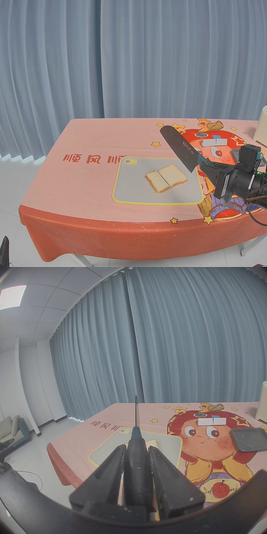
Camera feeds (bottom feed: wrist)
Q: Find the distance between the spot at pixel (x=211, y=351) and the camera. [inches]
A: Its depth is about 25.7 in.
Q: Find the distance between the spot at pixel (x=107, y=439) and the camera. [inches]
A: Its depth is about 12.8 in.
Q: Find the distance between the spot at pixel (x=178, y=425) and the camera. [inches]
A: Its depth is about 12.9 in.
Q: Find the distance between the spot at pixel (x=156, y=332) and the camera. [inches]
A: Its depth is about 33.4 in.
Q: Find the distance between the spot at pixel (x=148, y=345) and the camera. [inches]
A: Its depth is about 37.9 in.
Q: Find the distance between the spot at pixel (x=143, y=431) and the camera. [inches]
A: Its depth is about 13.4 in.
